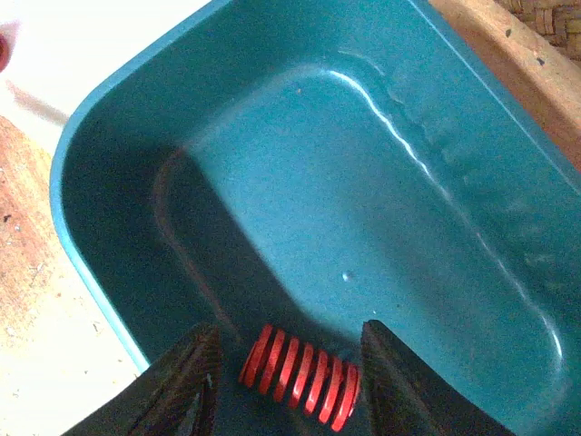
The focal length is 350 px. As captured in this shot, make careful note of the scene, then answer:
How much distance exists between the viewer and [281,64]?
7.15 inches

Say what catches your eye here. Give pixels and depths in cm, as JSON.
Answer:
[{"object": "teal tray", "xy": [408, 209], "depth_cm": 18.4}]

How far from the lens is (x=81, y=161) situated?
140 mm

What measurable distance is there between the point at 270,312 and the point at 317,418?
5.8cm

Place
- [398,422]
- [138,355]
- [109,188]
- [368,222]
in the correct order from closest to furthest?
[398,422] < [138,355] < [109,188] < [368,222]

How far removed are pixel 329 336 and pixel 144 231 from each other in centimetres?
10.9

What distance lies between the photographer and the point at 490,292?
177 mm

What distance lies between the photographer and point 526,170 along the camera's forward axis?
130 mm

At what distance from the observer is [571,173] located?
0.120 meters

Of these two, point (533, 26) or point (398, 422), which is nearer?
point (398, 422)

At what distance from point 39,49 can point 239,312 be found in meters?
0.183

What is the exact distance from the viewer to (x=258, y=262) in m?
0.187

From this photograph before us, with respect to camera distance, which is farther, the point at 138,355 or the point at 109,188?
the point at 109,188

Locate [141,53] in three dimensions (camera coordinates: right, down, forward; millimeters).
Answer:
(-57, -63, 135)

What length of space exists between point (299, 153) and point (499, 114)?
9.5cm

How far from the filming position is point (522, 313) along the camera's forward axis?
17.5 centimetres

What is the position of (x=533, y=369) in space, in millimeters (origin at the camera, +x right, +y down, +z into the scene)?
(122, 76, 173)

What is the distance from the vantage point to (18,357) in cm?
19.5
